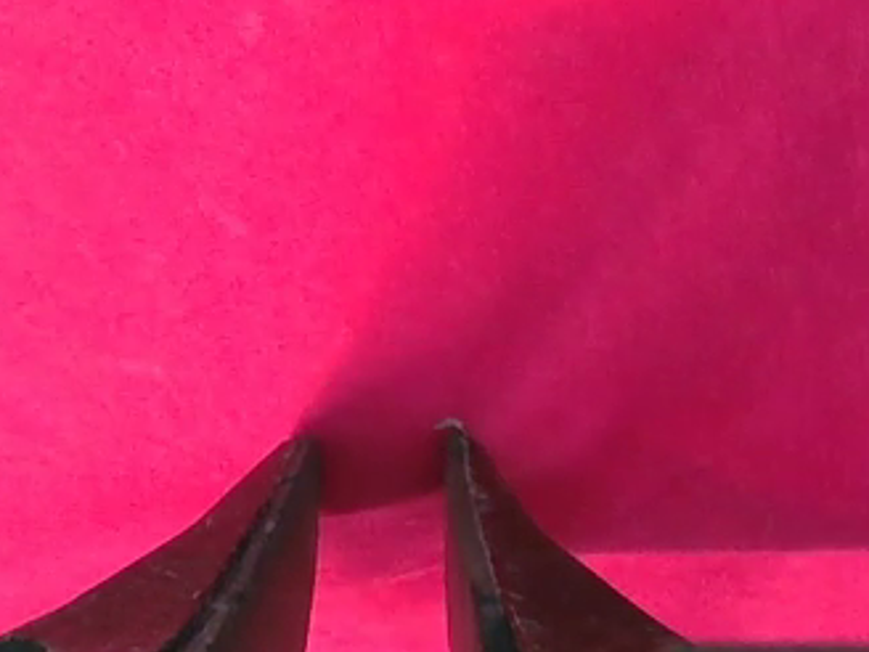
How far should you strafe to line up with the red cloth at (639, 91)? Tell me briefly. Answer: Should be 0.032 meters to the right.
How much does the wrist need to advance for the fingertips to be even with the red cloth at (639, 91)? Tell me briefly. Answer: Roughly 0.022 meters.
